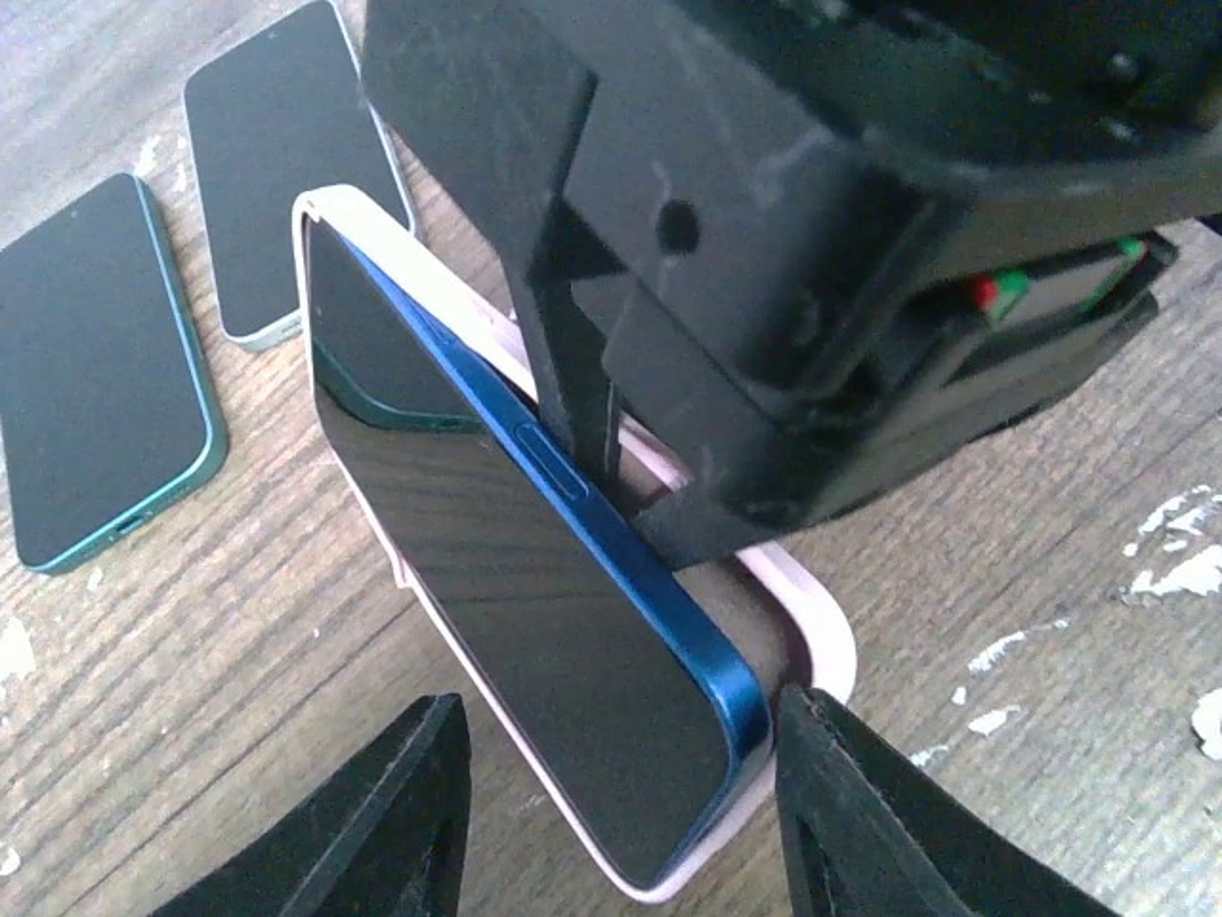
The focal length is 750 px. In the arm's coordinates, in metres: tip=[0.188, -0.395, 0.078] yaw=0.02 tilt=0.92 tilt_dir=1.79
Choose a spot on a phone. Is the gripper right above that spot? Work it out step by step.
Phone: at (111, 425)
Spot straight below the gripper: (647, 747)
Gap right in the picture ≈ -0.179 m
Gap up in the picture ≈ 0.104 m
Picture right, in the arm's axes = (cos(yaw), sin(yaw)) = (cos(0.02), sin(0.02)) = (1.000, 0.020)
Picture up, in the arm's axes = (-sin(yaw), cos(yaw)) = (-0.020, 1.000)
Move = gap right × picture right + gap up × picture up = -0.179 × (1.000, 0.020) + 0.104 × (-0.020, 1.000) = (-0.181, 0.100) m
Goal = tip + move = (0.188, -0.395) + (-0.181, 0.100) = (0.007, -0.295) m
Length of the move = √((-0.181)² + 0.100²) = 0.207 m
Lined up (within 0.02 m)? 0.207 ≥ 0.02, so no
